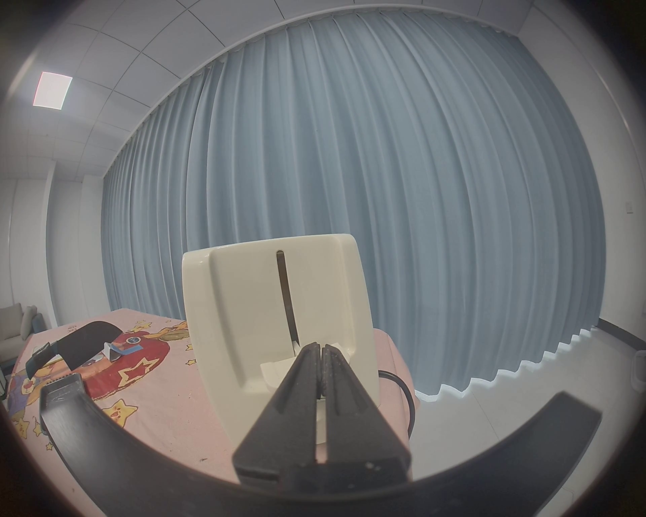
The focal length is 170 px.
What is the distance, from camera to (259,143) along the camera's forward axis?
0.821 metres

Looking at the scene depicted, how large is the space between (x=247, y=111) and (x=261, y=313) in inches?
50.72

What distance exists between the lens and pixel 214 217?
936mm

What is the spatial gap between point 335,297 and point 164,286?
1.731 metres

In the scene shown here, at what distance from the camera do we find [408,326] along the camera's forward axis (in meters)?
0.770

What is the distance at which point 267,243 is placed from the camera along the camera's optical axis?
0.097m

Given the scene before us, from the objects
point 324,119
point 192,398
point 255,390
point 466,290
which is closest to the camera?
point 255,390

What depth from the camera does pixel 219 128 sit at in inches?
35.76

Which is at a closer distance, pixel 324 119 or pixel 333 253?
pixel 333 253

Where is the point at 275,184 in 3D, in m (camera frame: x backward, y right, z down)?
(-0.834, -0.241, -0.376)

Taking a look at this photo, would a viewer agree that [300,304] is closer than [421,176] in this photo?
Yes

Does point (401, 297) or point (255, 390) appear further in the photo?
point (401, 297)

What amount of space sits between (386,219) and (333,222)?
0.783 ft

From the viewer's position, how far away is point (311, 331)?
10.1 centimetres

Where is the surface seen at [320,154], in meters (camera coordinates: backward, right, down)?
(-0.797, -0.013, -0.522)

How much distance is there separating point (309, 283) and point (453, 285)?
84.3 cm

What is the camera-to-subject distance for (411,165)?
0.686 m

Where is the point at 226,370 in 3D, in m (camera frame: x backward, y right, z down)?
(-0.078, -0.053, 0.061)

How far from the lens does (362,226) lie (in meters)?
0.762

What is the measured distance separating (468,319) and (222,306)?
98.9 cm

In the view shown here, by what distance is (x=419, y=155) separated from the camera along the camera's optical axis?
0.662m

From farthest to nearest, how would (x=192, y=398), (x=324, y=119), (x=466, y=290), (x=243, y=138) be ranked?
(x=243, y=138)
(x=324, y=119)
(x=466, y=290)
(x=192, y=398)

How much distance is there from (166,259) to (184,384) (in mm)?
1421
